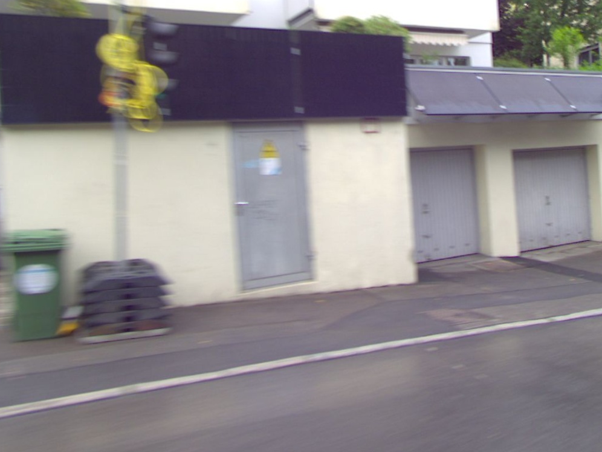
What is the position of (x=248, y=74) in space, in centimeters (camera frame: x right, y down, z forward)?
(-66, -184, 752)

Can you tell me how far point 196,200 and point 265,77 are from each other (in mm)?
1740

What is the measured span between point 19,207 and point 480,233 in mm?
7891

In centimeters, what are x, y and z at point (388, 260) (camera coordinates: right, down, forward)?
(128, 47, 865)

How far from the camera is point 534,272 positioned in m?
9.56

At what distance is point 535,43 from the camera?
20.0 m

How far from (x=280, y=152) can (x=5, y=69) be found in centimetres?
325

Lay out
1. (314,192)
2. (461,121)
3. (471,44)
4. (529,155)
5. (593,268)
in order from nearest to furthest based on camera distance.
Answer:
1. (314,192)
2. (593,268)
3. (461,121)
4. (529,155)
5. (471,44)

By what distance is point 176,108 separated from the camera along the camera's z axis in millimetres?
7211

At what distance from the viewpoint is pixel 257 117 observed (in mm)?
7744

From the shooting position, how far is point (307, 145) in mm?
8059

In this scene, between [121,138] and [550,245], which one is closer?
[121,138]

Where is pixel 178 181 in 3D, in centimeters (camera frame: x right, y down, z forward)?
(-147, -53, 738)

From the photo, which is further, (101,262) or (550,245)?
(550,245)

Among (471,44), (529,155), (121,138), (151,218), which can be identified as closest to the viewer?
(121,138)

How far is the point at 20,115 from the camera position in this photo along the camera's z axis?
6.57m

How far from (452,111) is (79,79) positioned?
5.72 m

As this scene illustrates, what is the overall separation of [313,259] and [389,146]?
1932mm

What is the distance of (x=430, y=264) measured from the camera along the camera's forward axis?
10.5 m

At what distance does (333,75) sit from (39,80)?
11.6 ft

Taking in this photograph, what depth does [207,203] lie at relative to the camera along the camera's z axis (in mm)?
7540

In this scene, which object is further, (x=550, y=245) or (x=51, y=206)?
(x=550, y=245)

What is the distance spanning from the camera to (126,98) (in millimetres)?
6411
